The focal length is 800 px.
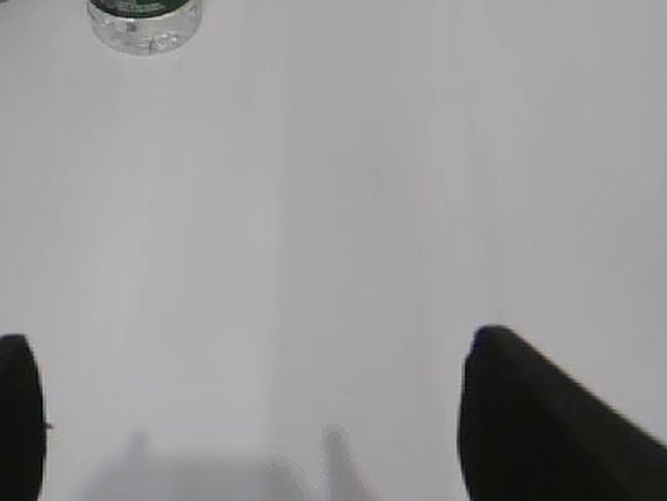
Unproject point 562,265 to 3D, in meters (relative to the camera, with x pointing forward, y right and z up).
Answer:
(0.318, 0.087, -0.005)

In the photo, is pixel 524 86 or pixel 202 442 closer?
pixel 202 442

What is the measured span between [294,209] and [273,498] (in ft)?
0.383

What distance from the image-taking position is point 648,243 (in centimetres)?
32.5

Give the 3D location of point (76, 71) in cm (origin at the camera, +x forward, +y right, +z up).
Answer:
(36.6, -12.0, 8.4)

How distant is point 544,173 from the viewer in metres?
0.344

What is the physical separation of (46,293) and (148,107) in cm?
10.2

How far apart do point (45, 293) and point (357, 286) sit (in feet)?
0.389

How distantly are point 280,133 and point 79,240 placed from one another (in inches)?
3.85

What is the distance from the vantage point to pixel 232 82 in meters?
0.367

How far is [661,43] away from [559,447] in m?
0.346

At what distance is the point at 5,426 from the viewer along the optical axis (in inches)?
3.93

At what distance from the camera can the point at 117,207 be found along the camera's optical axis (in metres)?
0.324

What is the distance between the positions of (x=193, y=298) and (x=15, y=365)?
0.645ft

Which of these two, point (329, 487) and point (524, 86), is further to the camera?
point (524, 86)

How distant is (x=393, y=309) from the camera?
0.303 m

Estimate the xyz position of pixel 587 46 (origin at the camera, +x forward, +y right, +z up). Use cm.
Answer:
(38.8, 11.8, 9.5)

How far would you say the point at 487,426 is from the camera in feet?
0.369

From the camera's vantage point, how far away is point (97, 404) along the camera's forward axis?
27.6 centimetres

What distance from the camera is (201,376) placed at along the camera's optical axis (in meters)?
0.284

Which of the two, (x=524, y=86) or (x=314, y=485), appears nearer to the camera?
(x=314, y=485)
